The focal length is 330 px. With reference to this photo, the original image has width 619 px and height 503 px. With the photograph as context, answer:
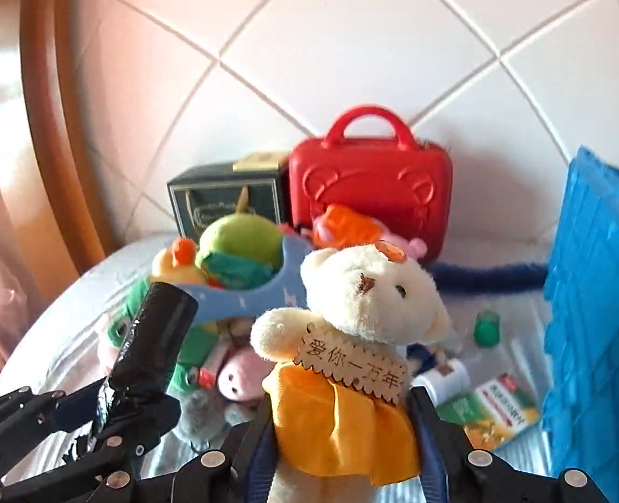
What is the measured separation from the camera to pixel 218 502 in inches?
2.31

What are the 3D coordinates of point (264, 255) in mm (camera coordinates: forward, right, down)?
(462, -63, 5)

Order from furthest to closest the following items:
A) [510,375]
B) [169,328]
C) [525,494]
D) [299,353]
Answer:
[510,375] > [169,328] > [299,353] > [525,494]

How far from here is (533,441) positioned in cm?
26.8

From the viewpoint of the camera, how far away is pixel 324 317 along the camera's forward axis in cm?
11.4

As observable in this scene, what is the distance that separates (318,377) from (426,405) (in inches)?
1.46

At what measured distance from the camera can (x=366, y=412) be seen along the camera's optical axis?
0.087 m

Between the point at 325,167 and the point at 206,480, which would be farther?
the point at 325,167

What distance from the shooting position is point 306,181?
1.736 ft

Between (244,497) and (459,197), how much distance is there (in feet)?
2.520

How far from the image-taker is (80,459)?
9.5 centimetres

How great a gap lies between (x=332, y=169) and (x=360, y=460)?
48.5 centimetres

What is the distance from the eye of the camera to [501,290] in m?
0.518

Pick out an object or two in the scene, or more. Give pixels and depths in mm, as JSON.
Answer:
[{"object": "roll", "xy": [155, 339], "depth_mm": 162}]

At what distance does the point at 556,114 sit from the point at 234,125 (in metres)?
0.703

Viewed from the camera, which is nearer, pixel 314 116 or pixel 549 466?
pixel 549 466

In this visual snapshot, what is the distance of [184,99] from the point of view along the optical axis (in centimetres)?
59.6

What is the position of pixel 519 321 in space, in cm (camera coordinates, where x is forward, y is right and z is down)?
(44.3, 34.0, 10.2)
